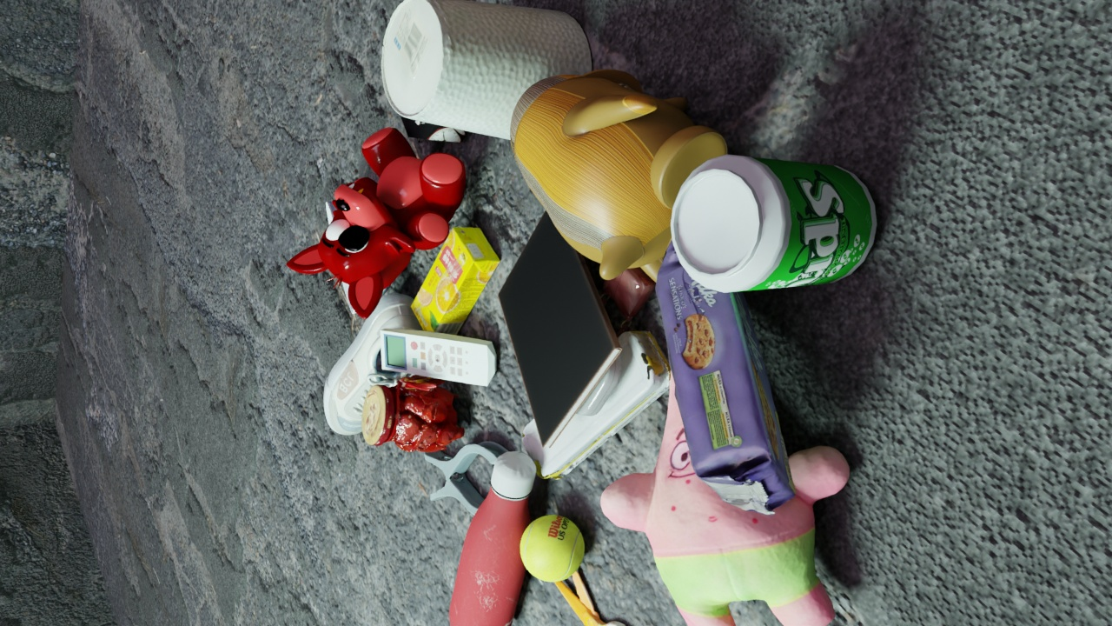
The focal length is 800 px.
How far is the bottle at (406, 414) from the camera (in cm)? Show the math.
Edges: (361, 428), (463, 428)
True size ≈ 12.0 cm
Size in the image = 463 − 361 = 102 px
Depth = focal length × true size / size in the image = 800 × 12.0 / 102 = 94.1 cm
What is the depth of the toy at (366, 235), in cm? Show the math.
Edges: (450, 154), (351, 310)
True size ≈ 20.6 cm
Size in the image = √((450 − 351)² + (310 − 154)²) = 185 px
Depth = focal length × true size / size in the image = 800 × 20.6 / 185 = 89.1 cm
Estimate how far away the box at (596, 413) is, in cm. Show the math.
Edges: (531, 456), (660, 349)
True size ≈ 16.3 cm
Size in the image = √((660 − 531)² + (456 − 349)²) = 168 px
Depth = focal length × true size / size in the image = 800 × 16.3 / 168 = 77.6 cm
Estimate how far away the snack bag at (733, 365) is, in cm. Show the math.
Edges: (670, 247), (733, 505)
True size ≈ 19.4 cm
Size in the image = √((733 − 670)² + (505 − 247)²) = 266 px
Depth = focal length × true size / size in the image = 800 × 19.4 / 266 = 58.3 cm
